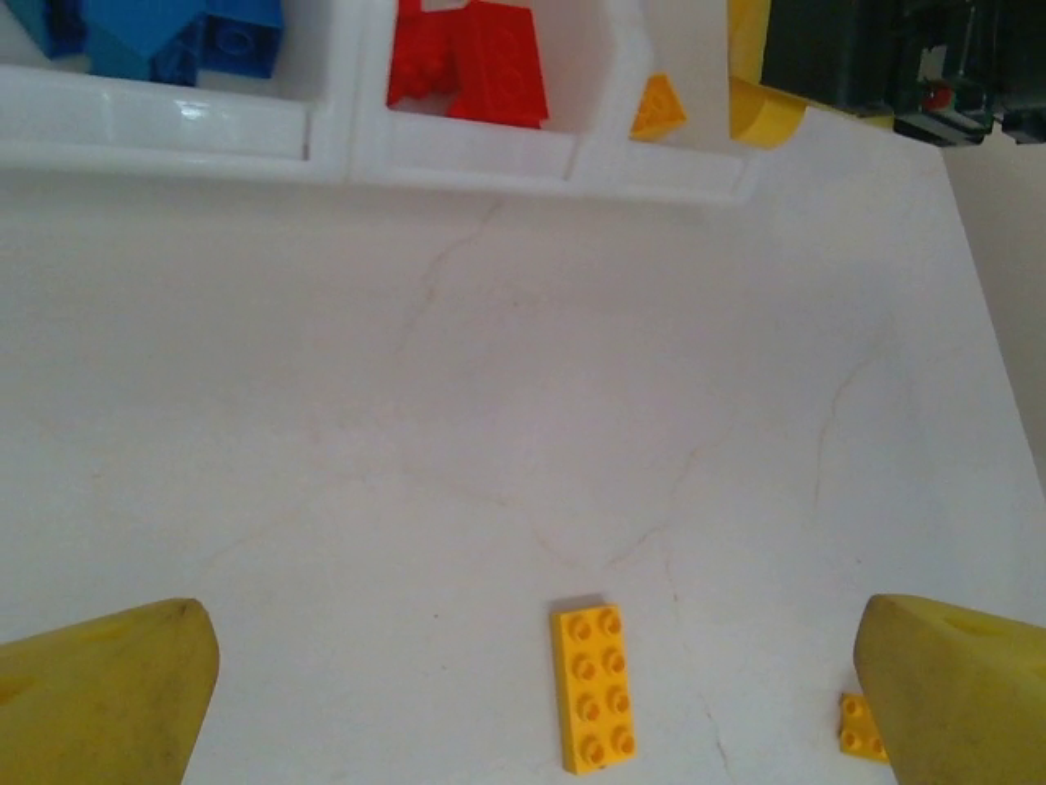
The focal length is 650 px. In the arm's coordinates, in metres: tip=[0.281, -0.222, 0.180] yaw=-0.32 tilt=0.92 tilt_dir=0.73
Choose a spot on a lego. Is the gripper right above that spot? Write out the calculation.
Lego: at (597, 731)
Going straight down, the gripper lands at: (285, 614)
Gap right in the image ≈ 0.129 m
Gap up in the image ≈ -0.049 m
Image right, in the arm's axes = (cos(yaw), sin(yaw)) = (cos(-0.32), sin(-0.32)) = (0.949, -0.315)
Image up, in the arm's axes = (-sin(yaw), cos(yaw)) = (0.315, 0.949)
Move = gap right · image right + gap up · image up = 0.129 · (0.949, -0.315) + (-0.049) · (0.315, 0.949) = (0.107, -0.087) m
Target = tip + move = (0.281, -0.222) + (0.107, -0.087) = (0.388, -0.309) m
Distance to move = √(0.107² + (-0.087)²) = 0.138 m
Lined up (within 0.02 m)? 0.138 ≥ 0.02, so no
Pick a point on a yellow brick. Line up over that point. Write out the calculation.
Yellow brick: at (858, 735)
Going straight down, the gripper lands at: (285, 614)
Gap right in the image ≈ 0.304 m
Gap up in the image ≈ -0.069 m
Image right, in the arm's axes = (cos(yaw), sin(yaw)) = (cos(-0.32), sin(-0.32)) = (0.949, -0.315)
Image up, in the arm's axes = (-sin(yaw), cos(yaw)) = (0.315, 0.949)
Move = gap right · image right + gap up · image up = 0.304 · (0.949, -0.315) + (-0.069) · (0.315, 0.949) = (0.267, -0.161) m
Target = tip + move = (0.281, -0.222) + (0.267, -0.161) = (0.548, -0.383) m
Distance to move = √(0.267² + (-0.161)²) = 0.312 m
Lined up to begin with (within 0.02 m)? 0.312 ≥ 0.02, so no
